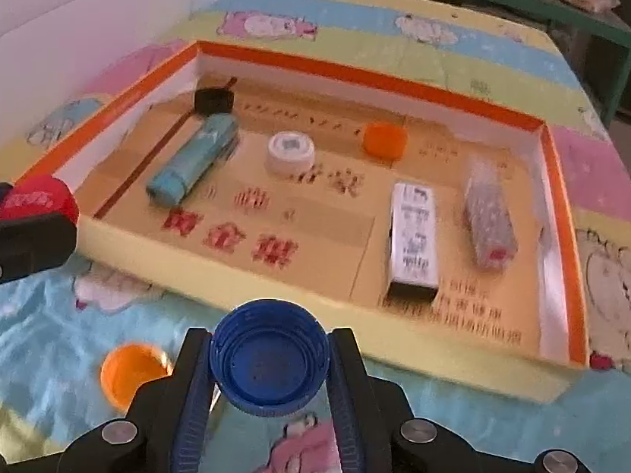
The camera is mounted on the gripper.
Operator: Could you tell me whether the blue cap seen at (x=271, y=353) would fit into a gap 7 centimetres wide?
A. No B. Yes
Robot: B
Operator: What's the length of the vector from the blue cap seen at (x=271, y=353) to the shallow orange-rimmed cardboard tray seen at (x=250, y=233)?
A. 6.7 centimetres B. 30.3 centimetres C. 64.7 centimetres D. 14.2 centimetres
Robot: D
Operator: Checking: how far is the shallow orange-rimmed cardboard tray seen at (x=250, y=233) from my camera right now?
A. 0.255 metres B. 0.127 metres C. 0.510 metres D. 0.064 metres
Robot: A
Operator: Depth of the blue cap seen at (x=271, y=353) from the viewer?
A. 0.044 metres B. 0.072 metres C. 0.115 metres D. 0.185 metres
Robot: C
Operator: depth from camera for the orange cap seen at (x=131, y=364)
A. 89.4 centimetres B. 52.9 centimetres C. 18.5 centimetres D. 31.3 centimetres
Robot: C
